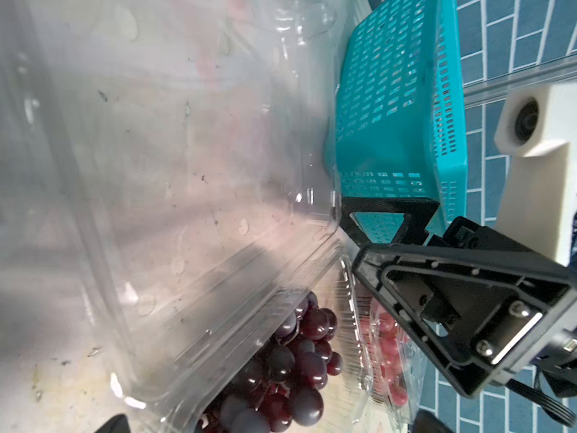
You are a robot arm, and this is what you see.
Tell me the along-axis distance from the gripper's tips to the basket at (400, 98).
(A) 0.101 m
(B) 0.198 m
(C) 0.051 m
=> B
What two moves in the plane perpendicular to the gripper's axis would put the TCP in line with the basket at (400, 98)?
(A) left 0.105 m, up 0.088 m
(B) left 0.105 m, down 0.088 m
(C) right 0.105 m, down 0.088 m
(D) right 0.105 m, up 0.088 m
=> D
